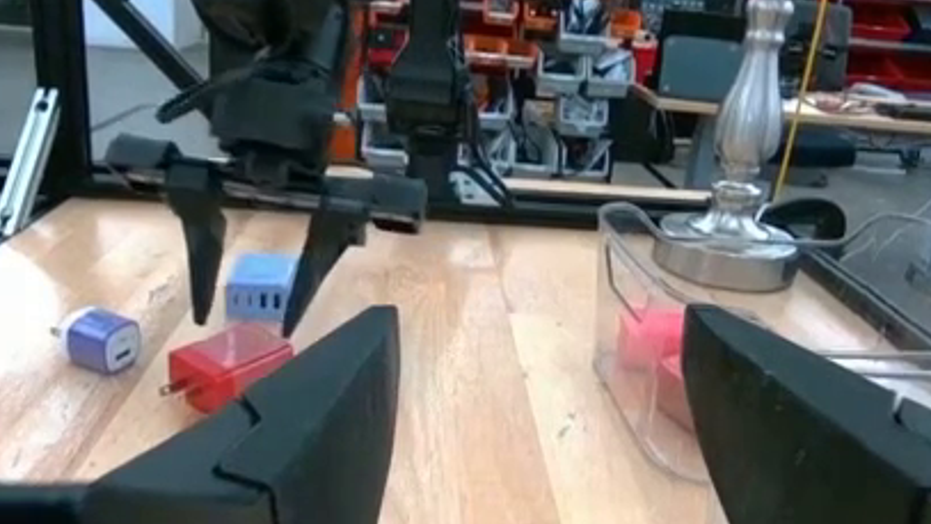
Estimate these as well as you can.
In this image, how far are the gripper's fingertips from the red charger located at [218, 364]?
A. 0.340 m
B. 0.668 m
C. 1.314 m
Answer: A. 0.340 m
